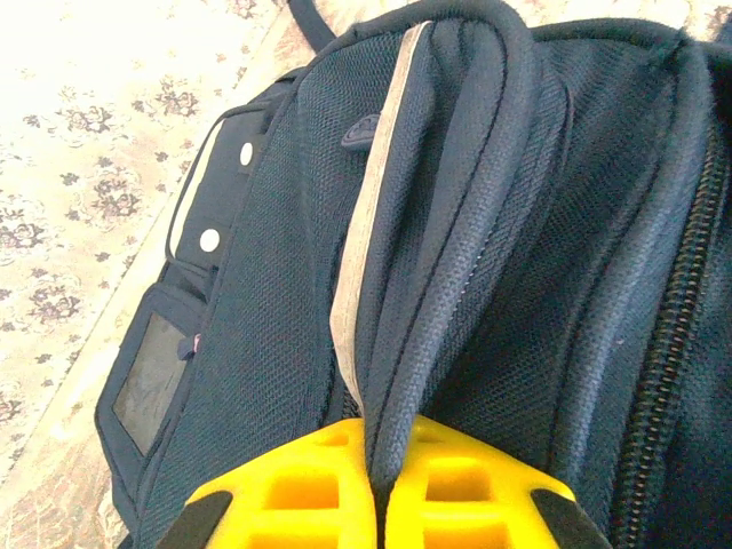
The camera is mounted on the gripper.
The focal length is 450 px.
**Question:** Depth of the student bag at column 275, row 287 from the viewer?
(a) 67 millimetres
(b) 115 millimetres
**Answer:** b

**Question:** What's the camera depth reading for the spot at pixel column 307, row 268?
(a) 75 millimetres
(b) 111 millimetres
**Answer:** b

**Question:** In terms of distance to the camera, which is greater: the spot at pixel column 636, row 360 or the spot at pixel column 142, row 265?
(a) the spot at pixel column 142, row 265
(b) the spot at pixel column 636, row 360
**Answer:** a

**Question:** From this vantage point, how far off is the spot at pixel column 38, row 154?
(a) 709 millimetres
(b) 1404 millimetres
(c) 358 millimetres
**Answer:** c

